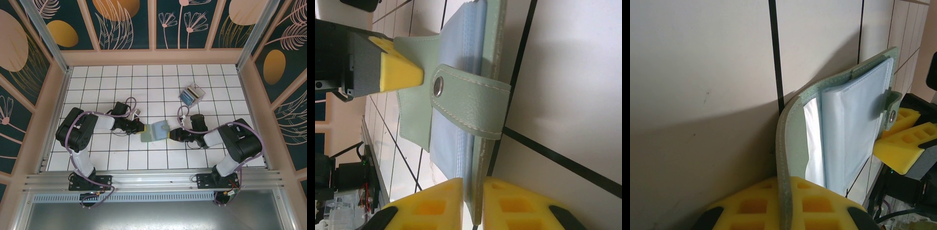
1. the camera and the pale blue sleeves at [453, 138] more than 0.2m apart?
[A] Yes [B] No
B
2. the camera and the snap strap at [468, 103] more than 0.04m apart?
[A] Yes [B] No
A
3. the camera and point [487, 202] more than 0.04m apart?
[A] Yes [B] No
A
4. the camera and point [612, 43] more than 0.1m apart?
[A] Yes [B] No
B
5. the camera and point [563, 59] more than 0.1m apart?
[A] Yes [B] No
B
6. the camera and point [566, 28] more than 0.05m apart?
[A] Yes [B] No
A
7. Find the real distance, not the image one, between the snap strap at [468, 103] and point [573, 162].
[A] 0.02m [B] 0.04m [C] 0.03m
B
